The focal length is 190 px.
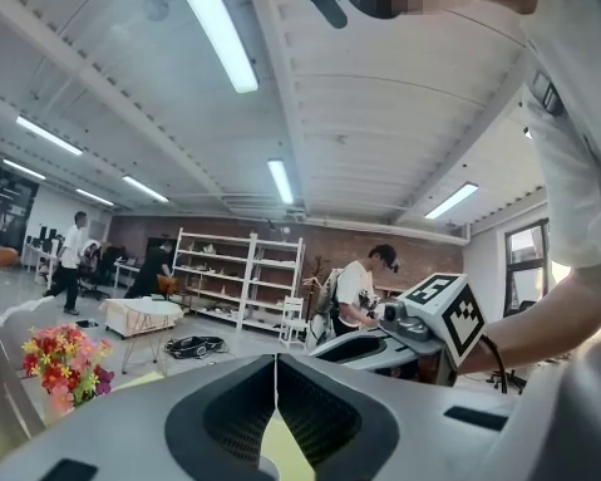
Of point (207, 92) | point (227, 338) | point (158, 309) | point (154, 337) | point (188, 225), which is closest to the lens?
point (158, 309)

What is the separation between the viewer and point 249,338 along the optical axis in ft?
10.272

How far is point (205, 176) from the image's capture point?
11.530 ft

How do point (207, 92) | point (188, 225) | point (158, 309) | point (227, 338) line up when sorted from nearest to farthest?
point (158, 309) → point (207, 92) → point (227, 338) → point (188, 225)

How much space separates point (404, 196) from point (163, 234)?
595.4 cm

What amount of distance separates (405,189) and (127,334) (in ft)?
16.141

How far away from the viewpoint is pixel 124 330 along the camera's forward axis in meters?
1.641

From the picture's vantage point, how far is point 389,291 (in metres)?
4.080

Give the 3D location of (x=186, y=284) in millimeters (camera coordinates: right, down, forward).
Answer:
(-2814, 1057, 4079)

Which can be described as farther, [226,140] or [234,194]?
[234,194]

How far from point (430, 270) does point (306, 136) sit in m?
4.028

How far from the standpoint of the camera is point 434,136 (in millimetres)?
1994

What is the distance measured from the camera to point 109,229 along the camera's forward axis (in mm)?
4562

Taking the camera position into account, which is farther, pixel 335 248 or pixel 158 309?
pixel 335 248

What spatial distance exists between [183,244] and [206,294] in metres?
1.589

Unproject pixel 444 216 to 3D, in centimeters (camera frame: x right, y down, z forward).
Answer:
(323.0, -58.8, 381.3)

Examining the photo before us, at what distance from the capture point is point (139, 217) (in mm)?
4685

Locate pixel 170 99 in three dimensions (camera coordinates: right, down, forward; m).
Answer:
(-1.525, -1.796, 1.749)

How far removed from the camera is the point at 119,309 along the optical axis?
1.712 meters

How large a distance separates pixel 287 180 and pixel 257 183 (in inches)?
47.92

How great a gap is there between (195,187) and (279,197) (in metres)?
2.022

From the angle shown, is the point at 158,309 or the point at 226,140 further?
the point at 226,140

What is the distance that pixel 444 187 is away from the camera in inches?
113.80
